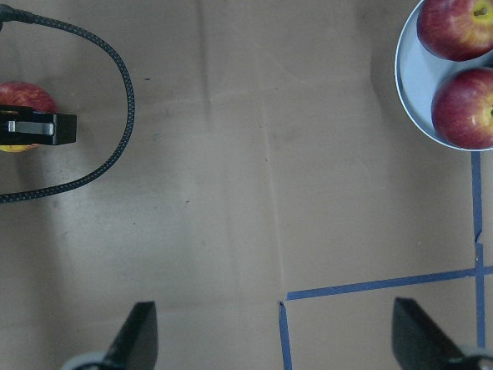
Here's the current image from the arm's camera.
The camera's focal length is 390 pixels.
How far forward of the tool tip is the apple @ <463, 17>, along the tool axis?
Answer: 201 mm
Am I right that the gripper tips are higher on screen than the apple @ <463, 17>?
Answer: no
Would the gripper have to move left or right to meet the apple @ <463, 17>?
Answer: right
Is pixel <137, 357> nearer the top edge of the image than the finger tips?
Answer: no
